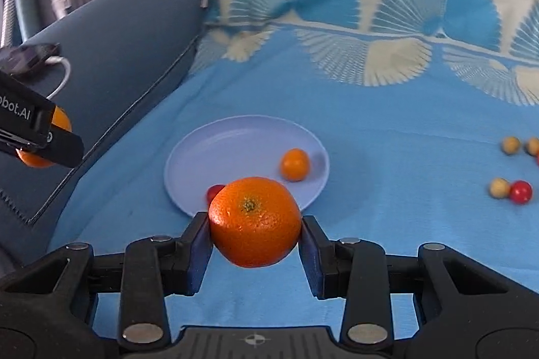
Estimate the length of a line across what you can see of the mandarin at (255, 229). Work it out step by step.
Physical size: about 3.2 cm
Edges: (249, 177), (261, 267)
Size in the image = sqrt((261 - 249)^2 + (267 - 177)^2) = 91 px
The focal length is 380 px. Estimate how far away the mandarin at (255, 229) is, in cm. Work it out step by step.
Distance from the camera = focal length * physical size / size in the image = 380 * 3.2 / 91 = 13.4 cm
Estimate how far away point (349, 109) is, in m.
0.56
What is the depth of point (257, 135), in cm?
50.7
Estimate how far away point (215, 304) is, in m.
0.33
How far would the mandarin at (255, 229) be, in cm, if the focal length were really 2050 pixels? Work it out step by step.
Distance from the camera = focal length * physical size / size in the image = 2050 * 3.2 / 91 = 72.1 cm
